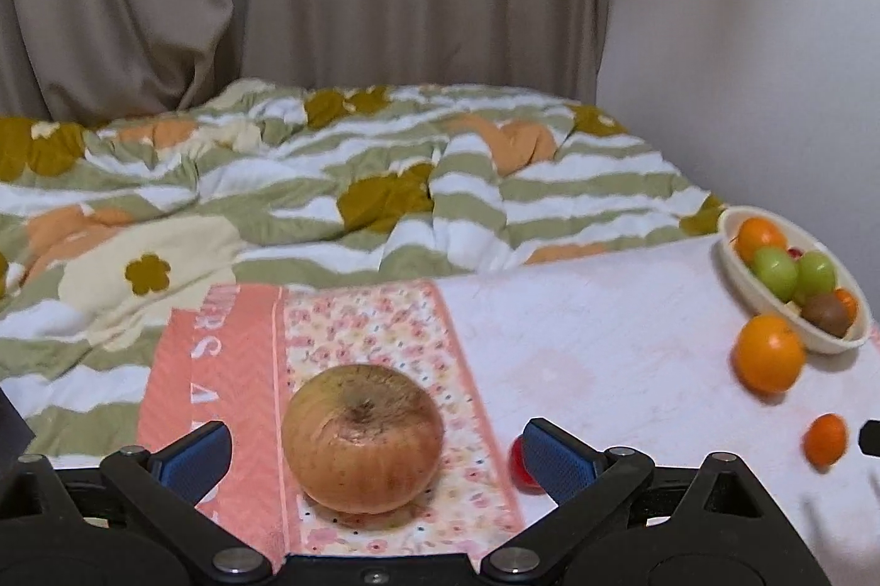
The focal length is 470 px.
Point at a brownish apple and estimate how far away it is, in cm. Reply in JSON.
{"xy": [363, 439], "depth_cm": 18.1}
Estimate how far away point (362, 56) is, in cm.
122.8
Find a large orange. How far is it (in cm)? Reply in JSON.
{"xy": [768, 353], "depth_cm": 23.5}
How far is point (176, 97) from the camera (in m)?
1.106
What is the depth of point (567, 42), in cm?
123.1
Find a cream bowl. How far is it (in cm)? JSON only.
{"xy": [755, 283], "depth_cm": 28.9}
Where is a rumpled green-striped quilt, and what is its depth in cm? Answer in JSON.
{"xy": [251, 195], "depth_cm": 75.0}
